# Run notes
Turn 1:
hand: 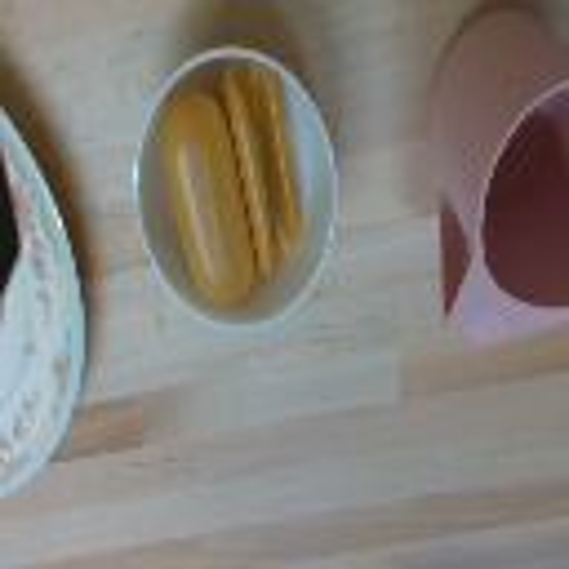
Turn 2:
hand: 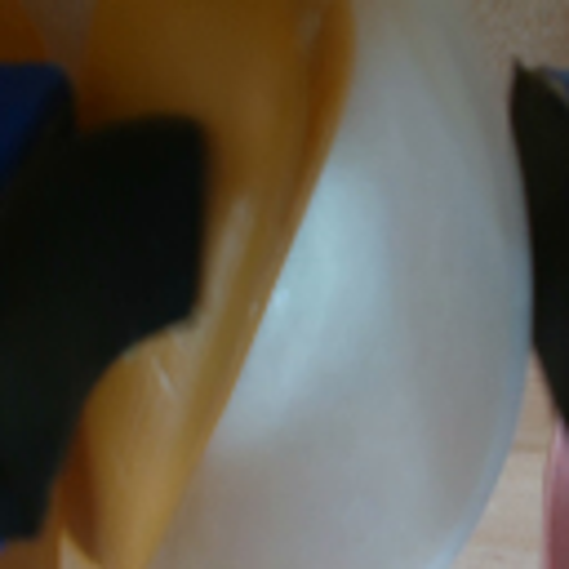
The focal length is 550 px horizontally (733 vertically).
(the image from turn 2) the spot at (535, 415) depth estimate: 5.6 in
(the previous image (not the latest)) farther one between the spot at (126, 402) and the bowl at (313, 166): the spot at (126, 402)
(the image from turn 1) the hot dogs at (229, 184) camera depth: 12.2 in
